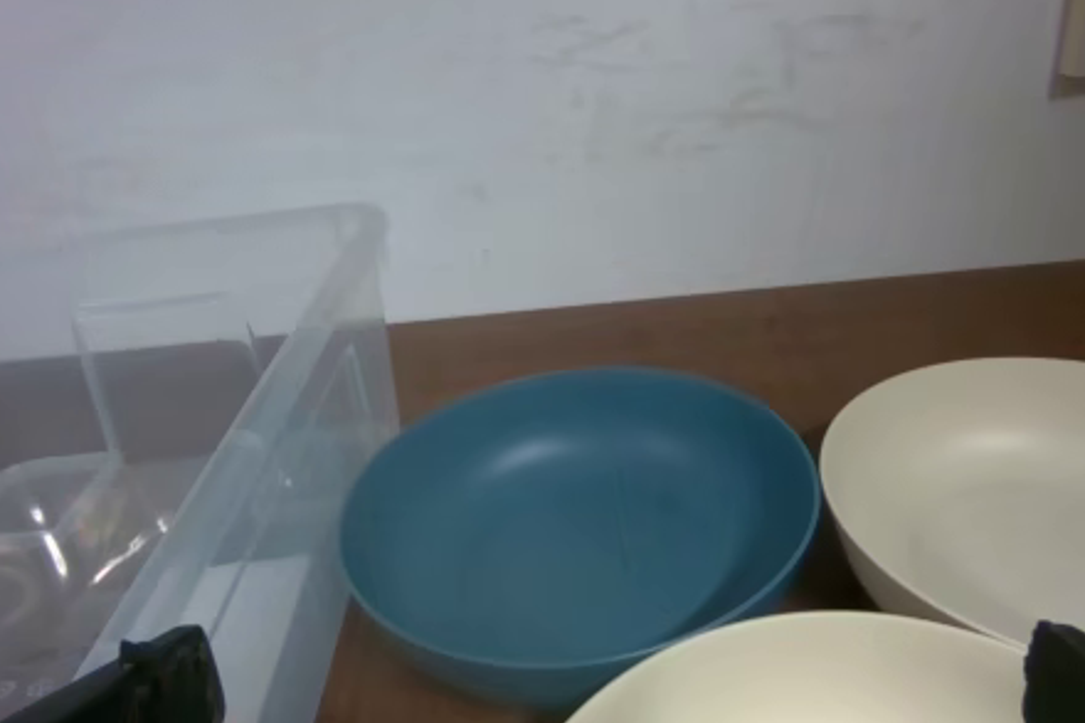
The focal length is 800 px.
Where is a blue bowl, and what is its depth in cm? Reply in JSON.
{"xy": [580, 516], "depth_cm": 39.3}
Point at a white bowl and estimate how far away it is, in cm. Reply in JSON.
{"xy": [1073, 492], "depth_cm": 37.8}
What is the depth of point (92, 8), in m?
0.519
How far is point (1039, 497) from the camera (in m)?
0.376
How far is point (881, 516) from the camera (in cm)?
35.6
